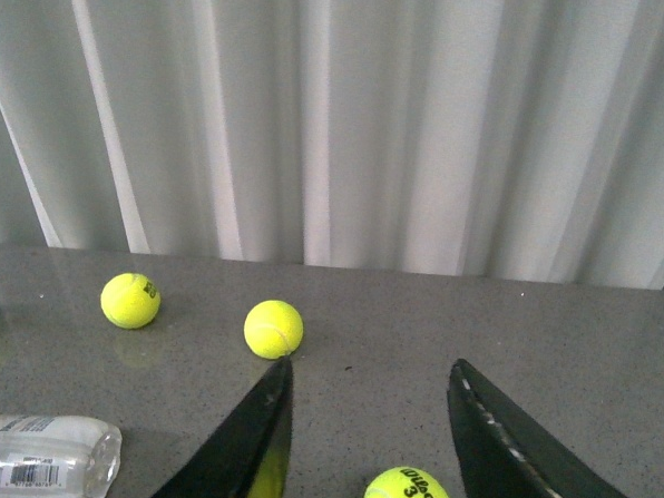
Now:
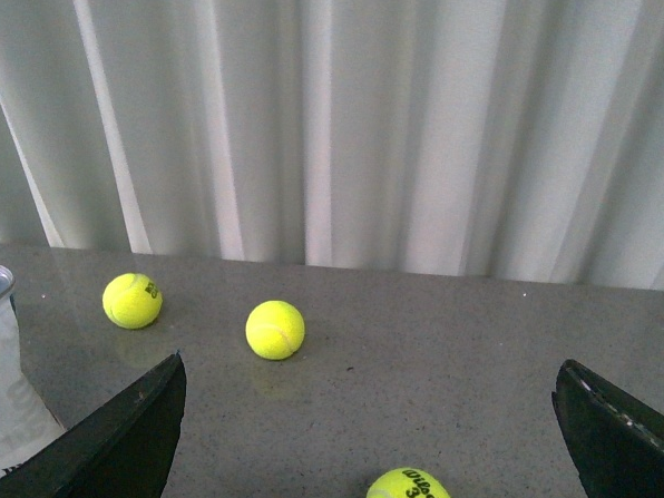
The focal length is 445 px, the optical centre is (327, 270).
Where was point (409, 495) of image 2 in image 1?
[407, 494]
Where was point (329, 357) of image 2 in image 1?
[327, 356]
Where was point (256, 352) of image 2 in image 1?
[255, 352]
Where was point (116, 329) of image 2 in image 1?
[114, 328]
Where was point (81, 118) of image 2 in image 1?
[80, 119]
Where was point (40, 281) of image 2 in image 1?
[39, 281]
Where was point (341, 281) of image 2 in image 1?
[339, 281]
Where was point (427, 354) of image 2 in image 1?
[425, 354]
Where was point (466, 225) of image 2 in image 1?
[464, 225]
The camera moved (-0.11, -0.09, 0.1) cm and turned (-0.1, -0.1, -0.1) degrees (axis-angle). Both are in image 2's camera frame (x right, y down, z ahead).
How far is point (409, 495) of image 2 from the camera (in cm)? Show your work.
Match in image 1: (407, 494)
Lens distortion: small
With the camera's turn undone = (407, 494) rotated by (0.1, 0.1, 0.1) degrees = (407, 493)
Disparity in x = 407 - 409 = -2 px, too small to triangulate
Estimated depth ≈ 30.7 cm
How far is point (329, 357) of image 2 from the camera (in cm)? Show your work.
Match in image 1: (327, 356)
Lens distortion: small
With the camera's turn undone = (327, 356) rotated by (0.1, 0.1, 0.1) degrees = (328, 355)
Disparity in y = 355 - 357 = -2 px, too small to triangulate
Estimated depth ≈ 52.7 cm
